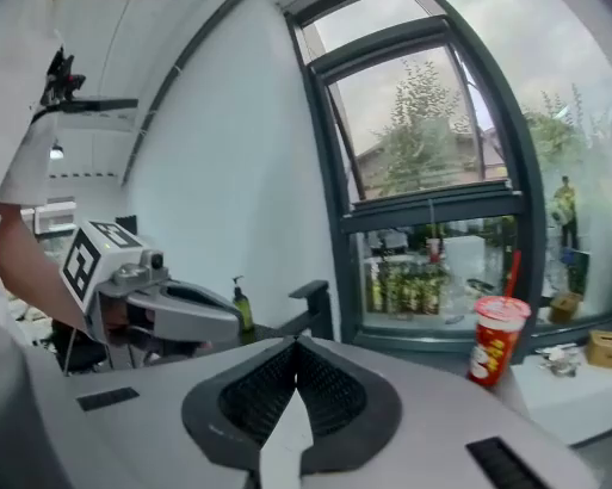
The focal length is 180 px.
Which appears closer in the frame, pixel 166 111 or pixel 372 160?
pixel 372 160

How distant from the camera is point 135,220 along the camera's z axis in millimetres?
1864

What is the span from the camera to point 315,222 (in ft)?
2.233

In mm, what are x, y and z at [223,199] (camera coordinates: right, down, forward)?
(-403, -223, 824)

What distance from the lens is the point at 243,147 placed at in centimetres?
73.2

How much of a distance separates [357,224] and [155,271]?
0.707m

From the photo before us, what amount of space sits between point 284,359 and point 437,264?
0.881 meters

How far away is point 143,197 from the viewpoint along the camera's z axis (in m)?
1.565

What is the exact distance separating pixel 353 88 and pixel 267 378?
1.100 metres

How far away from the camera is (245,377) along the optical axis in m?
0.062

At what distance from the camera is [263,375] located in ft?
0.241

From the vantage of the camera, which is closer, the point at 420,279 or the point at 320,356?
the point at 320,356

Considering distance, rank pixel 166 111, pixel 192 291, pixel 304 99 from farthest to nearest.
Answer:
pixel 166 111 > pixel 304 99 > pixel 192 291

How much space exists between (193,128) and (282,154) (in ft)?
2.701

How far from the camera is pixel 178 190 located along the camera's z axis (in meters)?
1.074

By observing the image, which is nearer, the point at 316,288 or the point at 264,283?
the point at 316,288

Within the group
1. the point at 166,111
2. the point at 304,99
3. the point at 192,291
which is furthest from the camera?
the point at 166,111

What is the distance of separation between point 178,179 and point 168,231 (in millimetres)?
434

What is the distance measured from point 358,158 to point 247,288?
2.576 ft

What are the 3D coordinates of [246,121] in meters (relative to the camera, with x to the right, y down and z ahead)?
(-0.267, -0.572, 0.714)

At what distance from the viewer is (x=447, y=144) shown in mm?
578

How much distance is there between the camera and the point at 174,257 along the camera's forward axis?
1182 mm

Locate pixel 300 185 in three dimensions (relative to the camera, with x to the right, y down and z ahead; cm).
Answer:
(-2.1, -21.6, 64.2)
